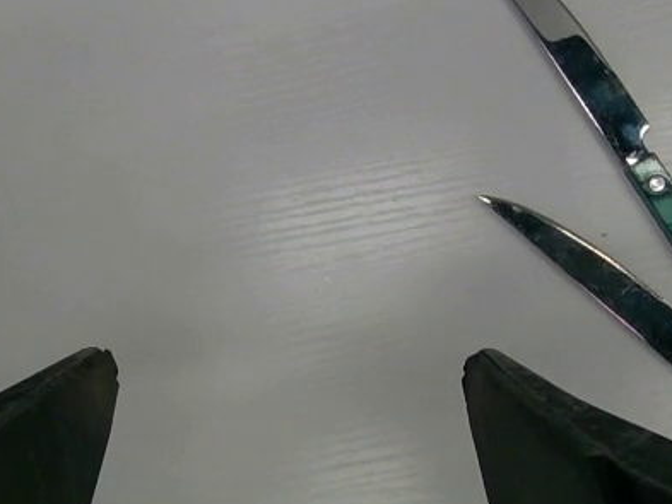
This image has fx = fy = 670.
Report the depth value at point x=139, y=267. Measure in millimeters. 315mm.
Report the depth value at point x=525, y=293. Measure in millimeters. 288mm.
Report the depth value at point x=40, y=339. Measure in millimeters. 324mm.
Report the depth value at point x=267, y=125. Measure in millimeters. 305mm.
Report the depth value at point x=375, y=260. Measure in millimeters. 298mm.
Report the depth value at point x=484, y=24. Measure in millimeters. 290mm.
